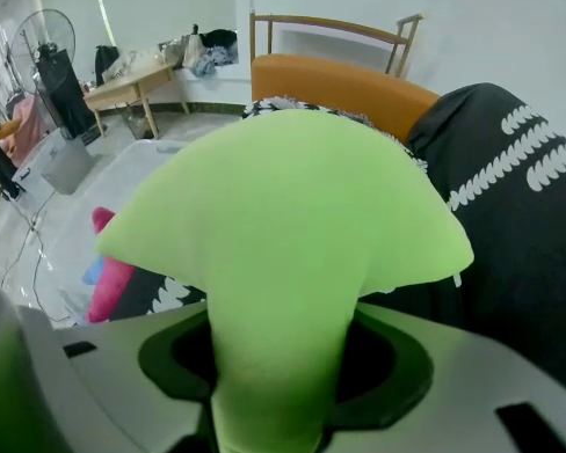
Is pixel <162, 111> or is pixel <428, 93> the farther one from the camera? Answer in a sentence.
Pixel <162, 111> is further away.
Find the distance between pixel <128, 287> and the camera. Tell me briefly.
Roughly 22.1 centimetres from the viewpoint.
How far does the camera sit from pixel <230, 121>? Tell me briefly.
About 118.9 centimetres from the camera.
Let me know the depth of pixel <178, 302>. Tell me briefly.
20.3 centimetres, roughly.
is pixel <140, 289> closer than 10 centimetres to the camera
No.
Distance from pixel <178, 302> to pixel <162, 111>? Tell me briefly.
About 191.7 centimetres, straight-line.
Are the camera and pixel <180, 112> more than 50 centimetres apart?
Yes.
